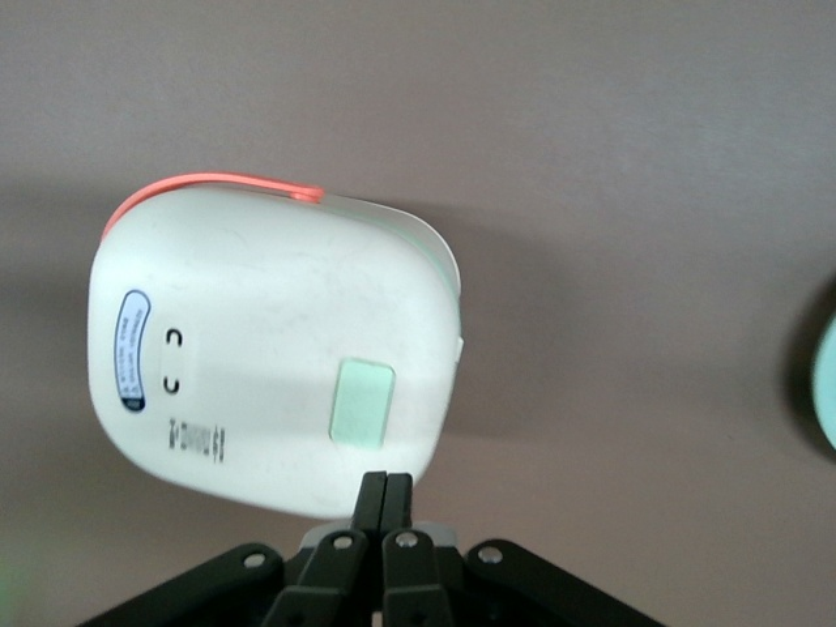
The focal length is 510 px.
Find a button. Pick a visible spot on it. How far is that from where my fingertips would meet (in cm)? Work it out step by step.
Where the fingertips would meet: pixel (392, 487), depth ~ 15.5 cm
Button: pixel (363, 391), depth ~ 23.8 cm
Ahead = object depth - fingertip depth = 23.8 - 15.5 = 8.3 cm
Right of the fingertips ~ -1.9 cm
Down from the fingertips ~ -1.7 cm
Total distance = sqrt(ahead**2 + right**2 + down**2) = sqrt(8.3**2 + (-1.9)**2 + (-1.7)**2) = 8.7 cm
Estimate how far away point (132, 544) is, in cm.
50.7
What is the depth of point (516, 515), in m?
0.449
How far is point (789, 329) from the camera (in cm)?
38.3
